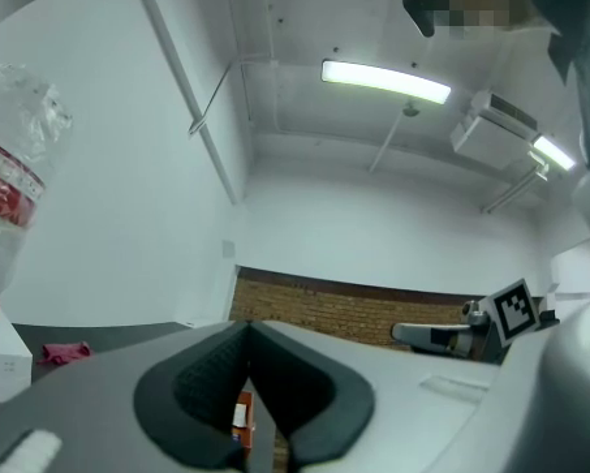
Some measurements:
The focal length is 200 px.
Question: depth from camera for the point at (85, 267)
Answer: Maybe 18.1in.

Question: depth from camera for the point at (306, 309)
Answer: Maybe 83.4in.

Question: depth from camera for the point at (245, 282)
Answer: Maybe 84.7in.

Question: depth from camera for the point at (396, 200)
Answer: Maybe 98.8in.

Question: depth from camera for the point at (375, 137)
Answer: Maybe 90.3in.

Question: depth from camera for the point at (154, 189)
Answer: Maybe 31.9in.

